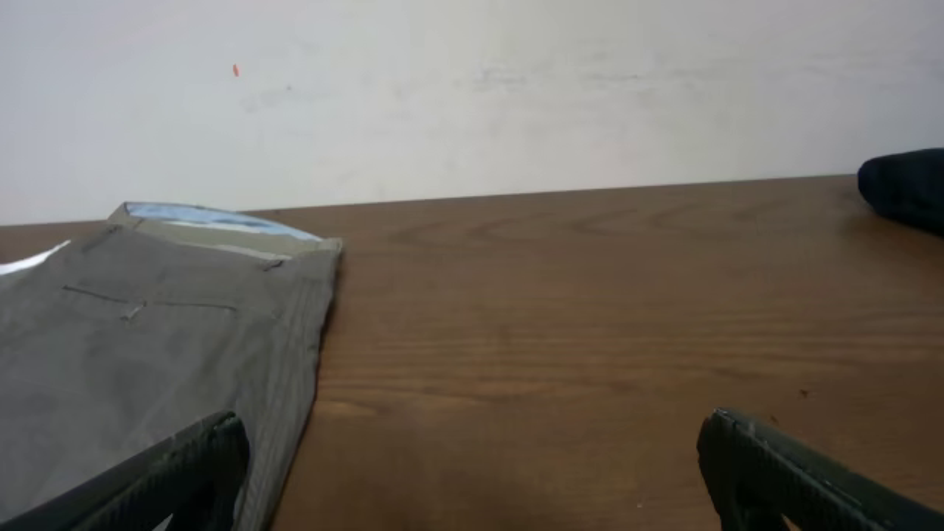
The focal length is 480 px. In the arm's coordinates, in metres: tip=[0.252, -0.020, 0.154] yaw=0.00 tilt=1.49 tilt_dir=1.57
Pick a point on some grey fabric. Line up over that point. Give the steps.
Grey fabric: pixel (162, 331)
Where the gripper would land: below the image
Error right in the image ≈ -0.203 m
Error up in the image ≈ 0.178 m
Image right, in the arm's axes = (cos(yaw), sin(yaw)) = (cos(0.00), sin(0.00)) = (1.000, 0.000)
Image up, in the arm's axes = (-sin(yaw), cos(yaw)) = (0.000, 1.000)
Move = error right * image right + error up * image up = -0.203 * (1.000, 0.000) + 0.178 * (0.000, 1.000) = (-0.203, 0.178) m
Goal = tip + move = (0.252, -0.020) + (-0.203, 0.178) = (0.049, 0.158) m
Distance to move = sqrt((-0.203)^2 + 0.178^2) = 0.270 m
Lined up already (within 0.02 m)? 0.270 >= 0.02, so no
